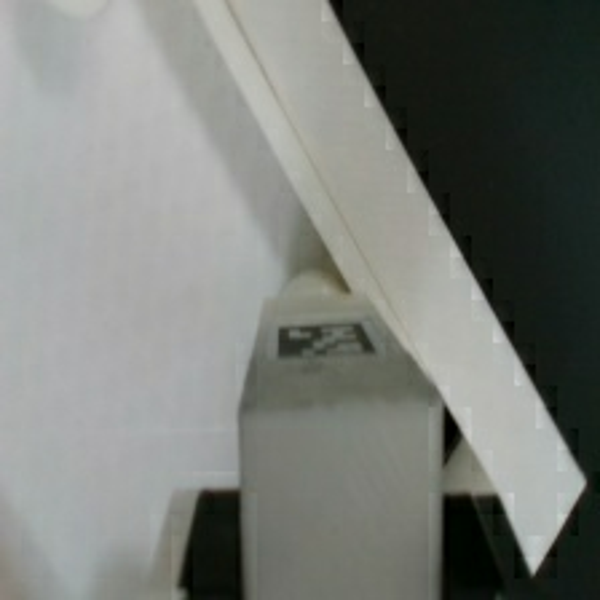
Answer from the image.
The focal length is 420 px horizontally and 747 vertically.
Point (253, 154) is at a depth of 14.4 cm.
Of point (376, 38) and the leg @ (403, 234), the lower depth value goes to the leg @ (403, 234).
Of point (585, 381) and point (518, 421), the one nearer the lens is point (518, 421).
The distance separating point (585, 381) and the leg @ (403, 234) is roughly 8.2 cm.
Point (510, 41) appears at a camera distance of 14.3 cm.
